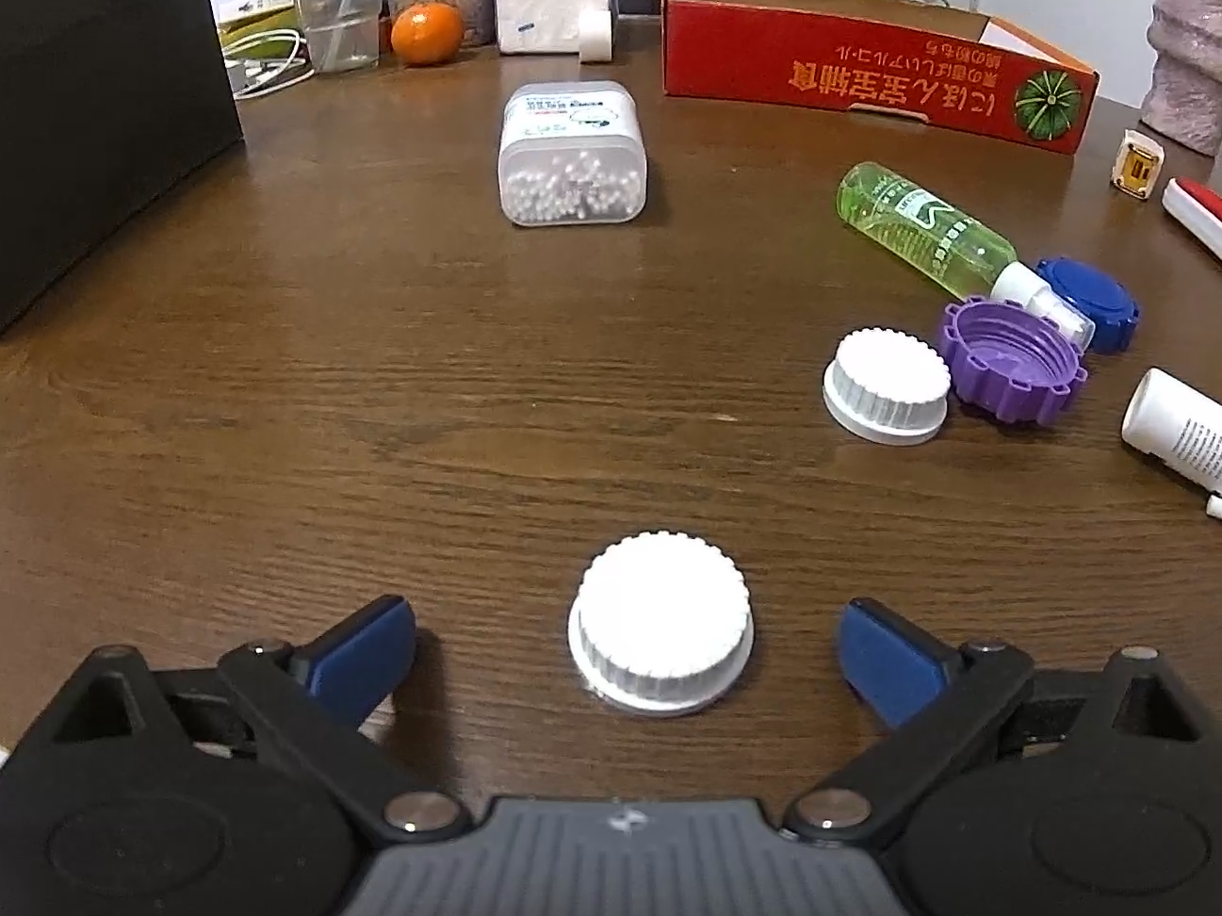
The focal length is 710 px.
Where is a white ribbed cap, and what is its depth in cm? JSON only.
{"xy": [662, 628], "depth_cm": 14.1}
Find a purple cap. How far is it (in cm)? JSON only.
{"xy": [1039, 368], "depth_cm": 21.4}
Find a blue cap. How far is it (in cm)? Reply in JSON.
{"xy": [1076, 283], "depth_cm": 25.3}
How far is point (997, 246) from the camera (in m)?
0.246
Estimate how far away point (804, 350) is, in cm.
23.9
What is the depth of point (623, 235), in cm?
29.6
